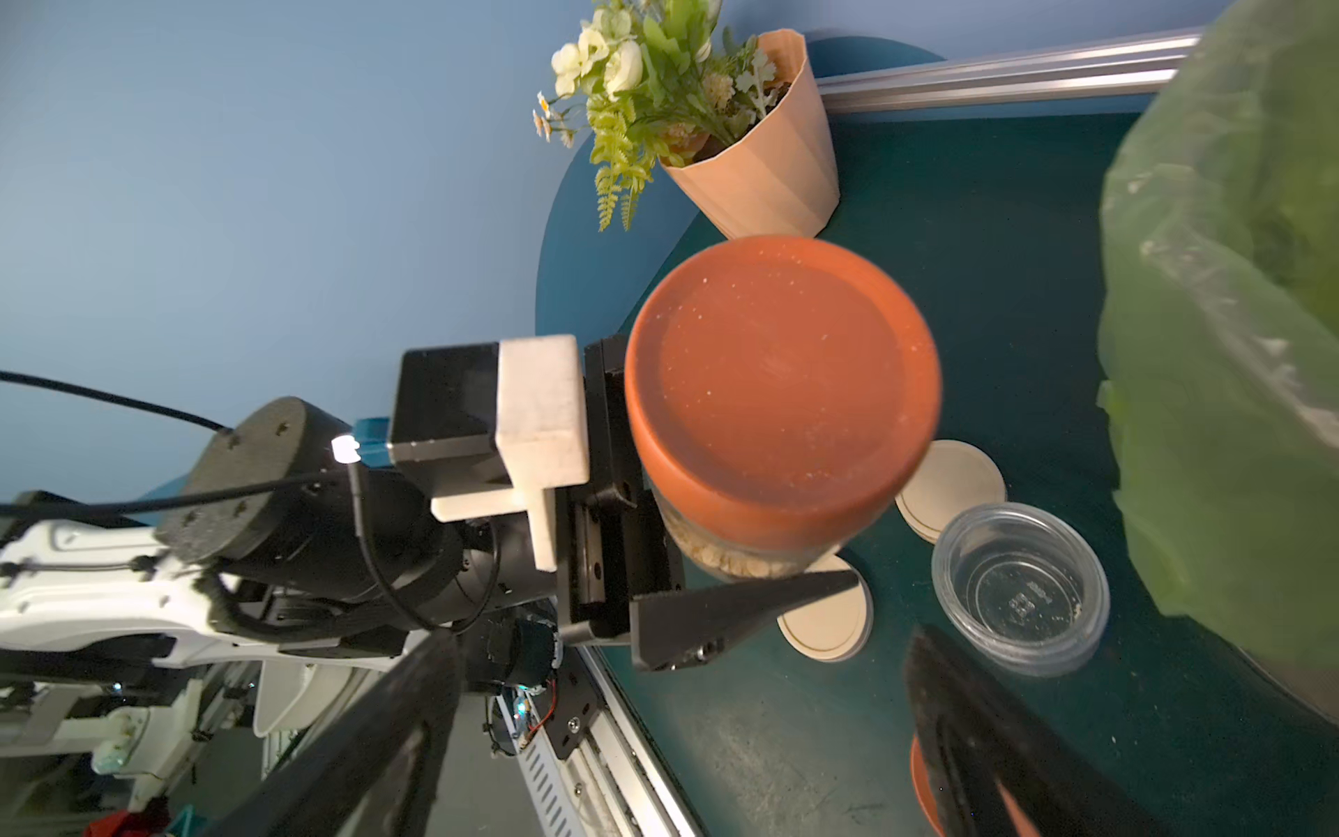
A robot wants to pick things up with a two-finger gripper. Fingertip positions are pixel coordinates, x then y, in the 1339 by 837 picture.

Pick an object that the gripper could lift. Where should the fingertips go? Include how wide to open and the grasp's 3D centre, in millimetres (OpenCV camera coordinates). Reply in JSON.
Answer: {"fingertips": [[927, 587], [1109, 658]], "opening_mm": 90, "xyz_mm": [205, 129, 285]}

